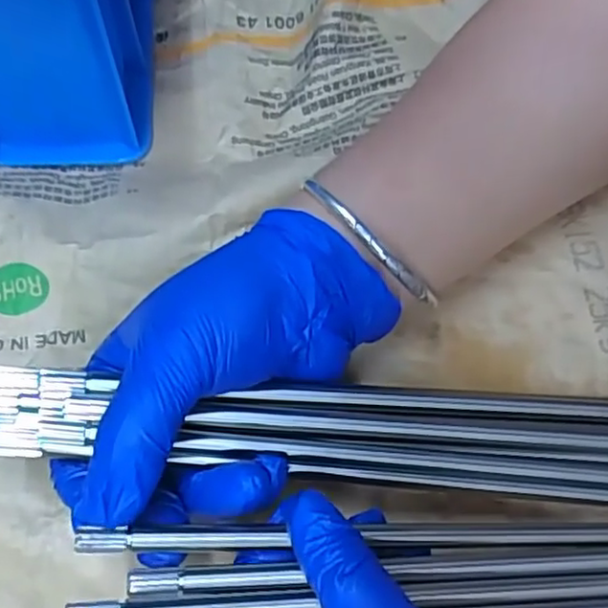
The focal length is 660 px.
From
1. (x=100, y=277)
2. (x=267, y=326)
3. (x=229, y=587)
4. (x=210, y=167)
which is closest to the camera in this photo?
(x=229, y=587)

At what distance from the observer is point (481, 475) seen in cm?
22.5

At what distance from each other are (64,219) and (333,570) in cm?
18.8

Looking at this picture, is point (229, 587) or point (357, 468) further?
point (357, 468)

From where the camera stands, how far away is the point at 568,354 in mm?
267

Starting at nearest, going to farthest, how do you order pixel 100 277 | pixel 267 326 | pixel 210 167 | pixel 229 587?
1. pixel 229 587
2. pixel 267 326
3. pixel 100 277
4. pixel 210 167

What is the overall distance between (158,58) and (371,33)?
10.5cm

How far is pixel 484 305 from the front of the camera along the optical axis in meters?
0.27

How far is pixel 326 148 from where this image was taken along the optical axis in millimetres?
287

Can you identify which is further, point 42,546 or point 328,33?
point 328,33

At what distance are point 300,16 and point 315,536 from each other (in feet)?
0.85

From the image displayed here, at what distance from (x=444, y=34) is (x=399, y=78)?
45mm

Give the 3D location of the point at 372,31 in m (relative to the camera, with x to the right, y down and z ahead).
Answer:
(0.033, -0.127, 0.319)

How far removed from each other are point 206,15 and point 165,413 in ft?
0.76

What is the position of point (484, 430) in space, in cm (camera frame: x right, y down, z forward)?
(6.4, 4.5, 23.1)

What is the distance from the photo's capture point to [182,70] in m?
0.33

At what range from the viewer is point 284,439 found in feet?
0.69

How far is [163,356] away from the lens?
0.615 feet

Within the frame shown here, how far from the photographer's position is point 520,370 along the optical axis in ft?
0.87

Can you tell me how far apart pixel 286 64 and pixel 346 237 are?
14.5 centimetres

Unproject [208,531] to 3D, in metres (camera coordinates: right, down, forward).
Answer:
(-0.028, 0.067, 0.188)

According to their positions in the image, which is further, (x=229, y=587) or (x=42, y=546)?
(x=42, y=546)

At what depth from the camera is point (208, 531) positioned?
188 millimetres
